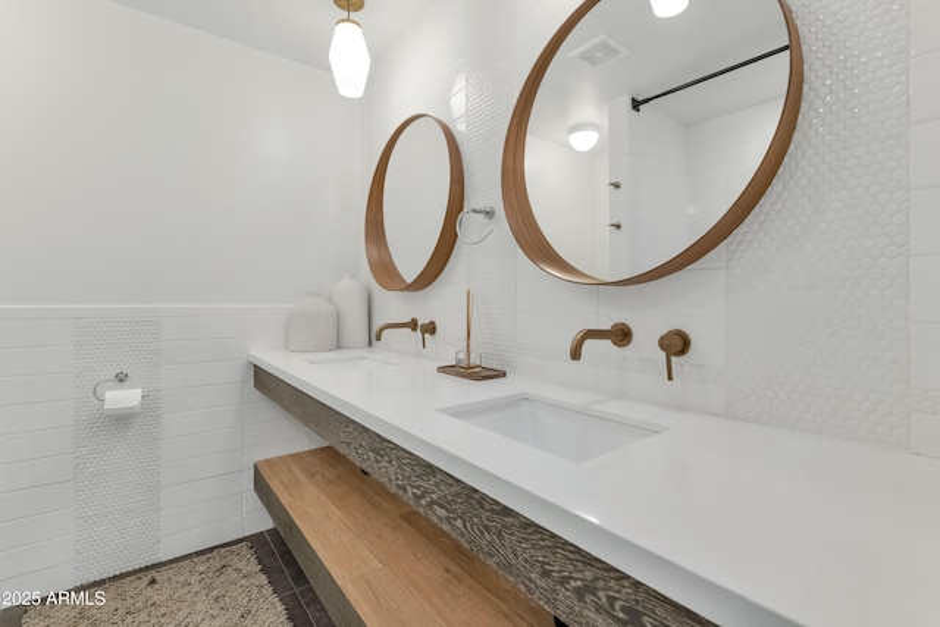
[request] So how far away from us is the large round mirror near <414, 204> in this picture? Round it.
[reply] 206 centimeters.
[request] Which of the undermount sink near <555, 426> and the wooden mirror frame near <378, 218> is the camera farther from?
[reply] The wooden mirror frame.
